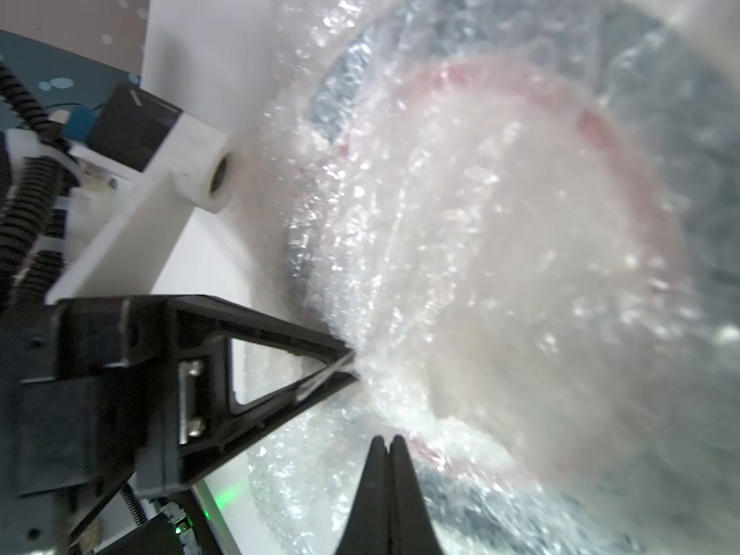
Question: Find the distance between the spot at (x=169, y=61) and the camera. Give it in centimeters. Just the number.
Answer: 27.3

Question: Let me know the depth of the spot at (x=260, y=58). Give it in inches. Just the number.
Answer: 7.6

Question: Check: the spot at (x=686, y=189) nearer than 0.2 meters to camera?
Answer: Yes.

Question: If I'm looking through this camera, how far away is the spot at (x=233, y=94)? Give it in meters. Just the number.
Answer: 0.217

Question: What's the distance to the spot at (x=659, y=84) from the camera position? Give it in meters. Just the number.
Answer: 0.069

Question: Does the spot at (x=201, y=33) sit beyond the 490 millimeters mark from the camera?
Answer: No.

